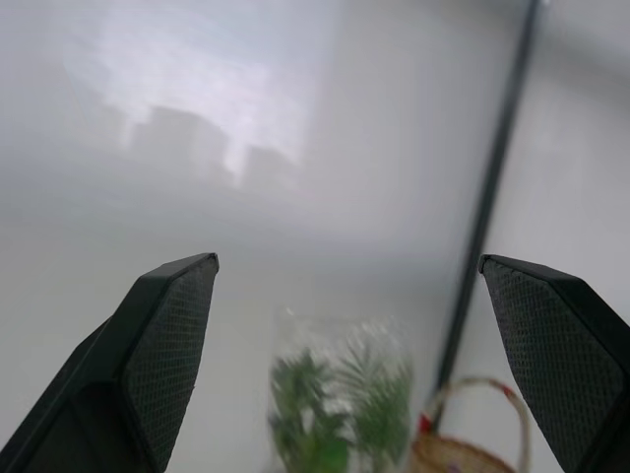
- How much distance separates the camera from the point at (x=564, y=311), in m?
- About 0.073 m.
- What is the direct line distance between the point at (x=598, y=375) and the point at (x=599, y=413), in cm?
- They're about 0.6 cm apart.
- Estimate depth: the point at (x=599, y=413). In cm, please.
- Estimated at 6.4 cm.
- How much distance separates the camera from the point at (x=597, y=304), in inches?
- 2.8 in.
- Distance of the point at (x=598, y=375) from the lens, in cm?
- 6.5 cm, roughly.
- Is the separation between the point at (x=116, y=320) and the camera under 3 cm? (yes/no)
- No.
